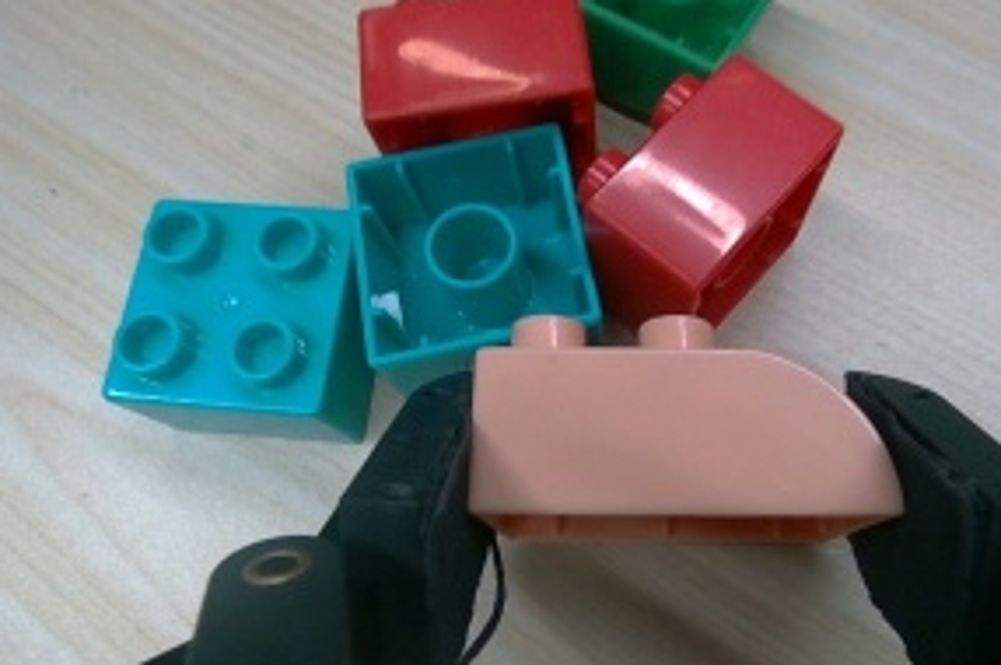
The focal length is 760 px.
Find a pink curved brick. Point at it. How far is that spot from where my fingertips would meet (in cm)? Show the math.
Where the fingertips would meet: at (663, 436), depth ≈ 11.2 cm
Pink curved brick: at (677, 435), depth ≈ 7.5 cm
Forward = object depth − fingertip depth = 7.5 − 11.2 = -3.7 cm
Right of the fingertips ≈ -0.2 cm
Down from the fingertips ≈ -0.3 cm
Total distance = √(forward² + right² + down²) = √((-3.7)² + (-0.2)² + (-0.3)²) = 3.7 cm
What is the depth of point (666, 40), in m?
0.113
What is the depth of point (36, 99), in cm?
14.4
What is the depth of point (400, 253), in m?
0.113
